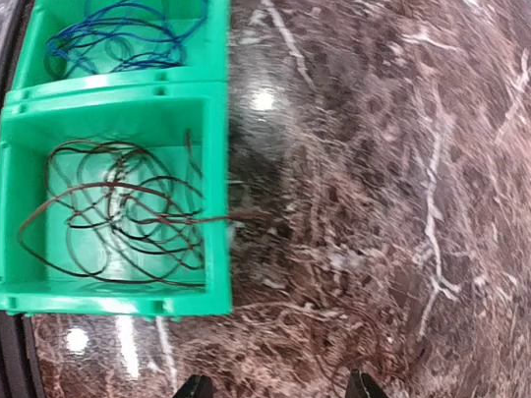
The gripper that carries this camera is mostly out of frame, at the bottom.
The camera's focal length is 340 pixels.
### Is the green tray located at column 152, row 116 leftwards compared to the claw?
yes

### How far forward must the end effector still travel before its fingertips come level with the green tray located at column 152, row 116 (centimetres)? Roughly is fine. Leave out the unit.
13

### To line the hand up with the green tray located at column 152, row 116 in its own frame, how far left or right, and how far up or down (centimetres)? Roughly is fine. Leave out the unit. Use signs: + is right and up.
-7, 6

